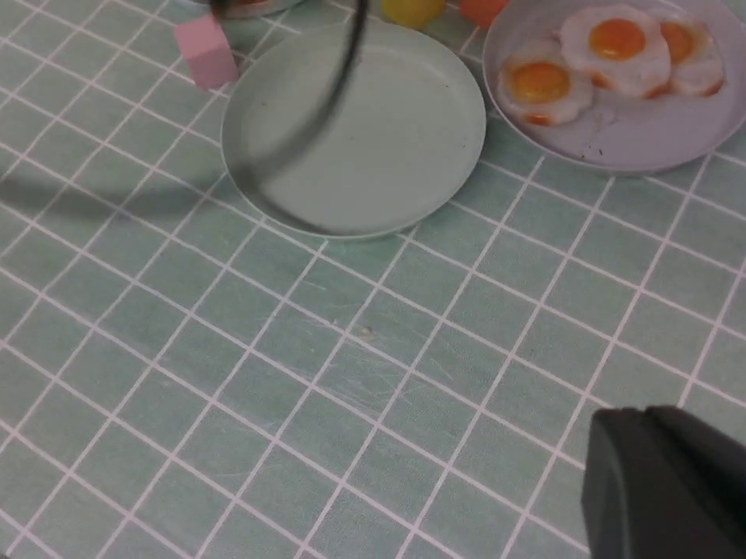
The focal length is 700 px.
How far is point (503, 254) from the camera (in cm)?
46.4
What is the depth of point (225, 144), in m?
0.51
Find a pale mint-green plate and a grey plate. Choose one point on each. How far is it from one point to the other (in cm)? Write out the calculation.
Pale mint-green plate: at (389, 161), depth ≈ 50.2 cm
Grey plate: at (634, 137), depth ≈ 48.8 cm
Difference across the image ≈ 16.9 cm
Depth difference = 50.2 − 48.8 = 1.4 cm
Distance = √(difference across the image² + depth difference²) = √(16.9² + 1.4²) = 17.0 cm
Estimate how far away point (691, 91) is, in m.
0.50
